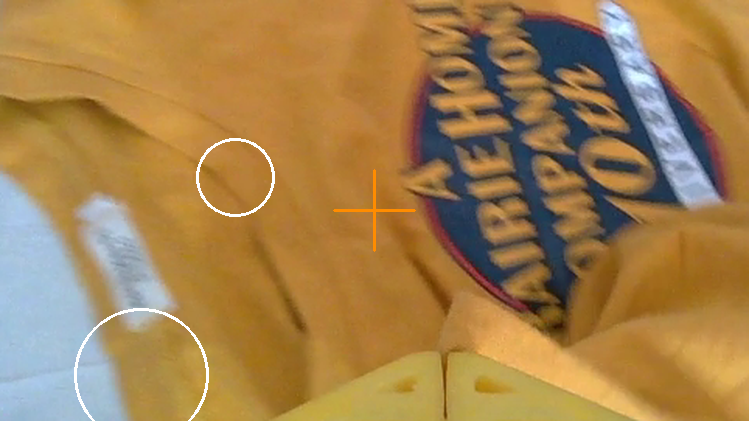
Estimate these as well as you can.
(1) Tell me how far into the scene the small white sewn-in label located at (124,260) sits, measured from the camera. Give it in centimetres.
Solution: 20.9 centimeters
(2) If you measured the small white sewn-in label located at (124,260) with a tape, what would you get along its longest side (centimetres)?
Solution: 4.9 centimeters
